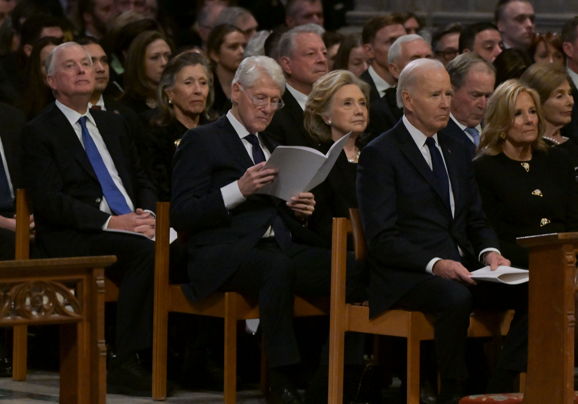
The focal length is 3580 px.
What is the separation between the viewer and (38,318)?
38.9 feet

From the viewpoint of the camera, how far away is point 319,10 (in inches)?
942

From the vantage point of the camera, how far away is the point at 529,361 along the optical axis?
1335 cm

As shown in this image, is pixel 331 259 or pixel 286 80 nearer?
pixel 331 259

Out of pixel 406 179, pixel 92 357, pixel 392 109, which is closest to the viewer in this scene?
pixel 92 357

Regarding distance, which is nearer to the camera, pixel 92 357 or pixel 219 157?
pixel 92 357

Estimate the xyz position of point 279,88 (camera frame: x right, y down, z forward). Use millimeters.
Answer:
(-42, -509, 16032)

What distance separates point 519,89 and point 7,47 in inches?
297

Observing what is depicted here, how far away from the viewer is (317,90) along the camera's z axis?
1633 cm

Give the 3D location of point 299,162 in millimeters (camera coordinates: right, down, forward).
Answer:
(47, -167, 15291)

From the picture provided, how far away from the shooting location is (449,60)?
2115 cm

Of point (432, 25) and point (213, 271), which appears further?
point (432, 25)

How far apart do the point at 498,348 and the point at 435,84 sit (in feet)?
4.82

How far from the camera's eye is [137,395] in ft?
53.6

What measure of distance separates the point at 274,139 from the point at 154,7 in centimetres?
1089

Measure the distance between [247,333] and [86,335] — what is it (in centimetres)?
530

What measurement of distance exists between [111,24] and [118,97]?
2.24 metres

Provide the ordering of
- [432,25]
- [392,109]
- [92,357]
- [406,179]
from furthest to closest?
[432,25], [392,109], [406,179], [92,357]

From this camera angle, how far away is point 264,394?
1637 centimetres

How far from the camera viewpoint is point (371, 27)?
20.3m

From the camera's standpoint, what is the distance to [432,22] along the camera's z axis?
2468 cm

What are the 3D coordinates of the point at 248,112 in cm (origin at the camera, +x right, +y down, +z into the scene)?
(-18, -40, 1597)

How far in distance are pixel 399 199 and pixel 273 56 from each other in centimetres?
464
